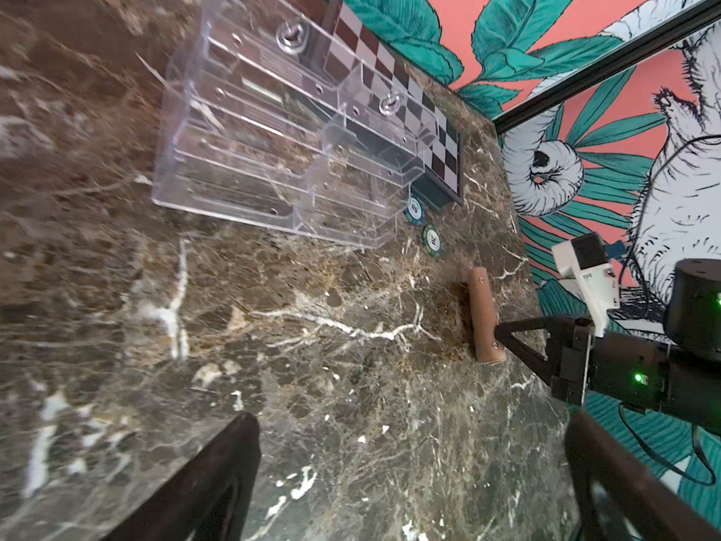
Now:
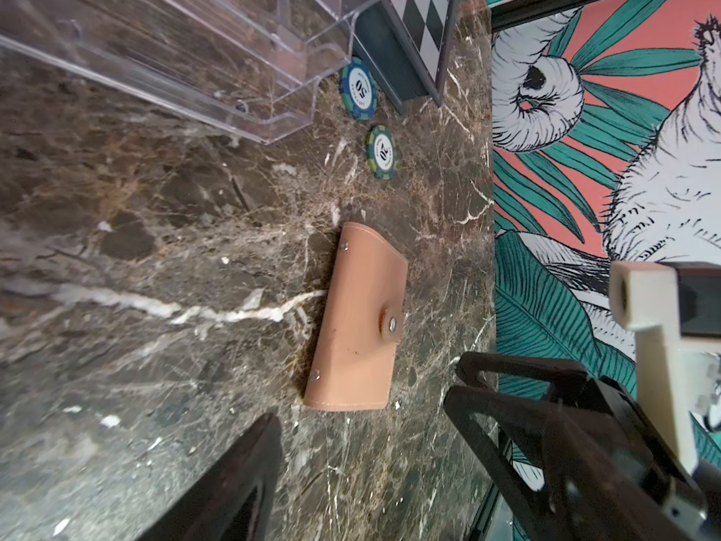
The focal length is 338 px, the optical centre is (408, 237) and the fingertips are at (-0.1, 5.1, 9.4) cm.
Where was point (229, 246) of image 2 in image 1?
[367, 300]
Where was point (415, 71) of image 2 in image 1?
[443, 191]
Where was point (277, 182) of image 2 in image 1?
[382, 266]
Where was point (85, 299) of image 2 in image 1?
[324, 323]
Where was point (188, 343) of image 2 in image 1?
[357, 346]
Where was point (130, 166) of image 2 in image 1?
[331, 268]
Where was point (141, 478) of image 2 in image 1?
[348, 406]
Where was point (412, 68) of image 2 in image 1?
[441, 190]
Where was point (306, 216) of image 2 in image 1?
[397, 283]
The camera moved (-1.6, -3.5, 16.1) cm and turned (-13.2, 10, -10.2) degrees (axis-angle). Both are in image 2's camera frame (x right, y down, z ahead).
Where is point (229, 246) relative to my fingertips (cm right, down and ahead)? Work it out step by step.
Same point in image 1: (367, 300)
Lens distortion: small
Without the rotation = (367, 300) rotated by (13.2, -10, 10.2) degrees = (302, 209)
Shift in x = 302 - 229 = 73 px
Pixels from centre = 302 - 408 = -106 px
Depth = (focal length * move right - pixels from centre * move ahead) / shift = (338 * (-1.6) - (-106) * 16.1) / 73 = (-540.8 - (-1706.6)) / 73 = 1165.8 / 73 = 16.0 cm
Right of the camera = (x - centre x) * depth / focal length = (229 - 408) * 16.0 / 338 = -8.5 cm
Down from the camera = (y - centre y) * depth / focal length = (246 - 237) * 16.0 / 338 = 0.4 cm
From the fingertips = (right, down, depth) - fingertips = (-8.5, 0.4, 16.0) - (-0.1, 5.1, 9.4) = (-8.4, -4.7, 6.6) cm
Between the fingers? no
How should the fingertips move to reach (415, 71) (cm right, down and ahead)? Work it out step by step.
Same point in image 1: (443, 191)
Lens distortion: small, but non-square pixels can throw off triangulation
Depth: about 25.7 cm
Right of the camera: about 0.5 cm
Down from the camera: about -11.7 cm
From the fingertips = (right, down, depth) - fingertips = (0.5, -11.7, 25.7) - (-0.1, 5.1, 9.4) = (0.6, -16.8, 16.3) cm
Between the fingers? no
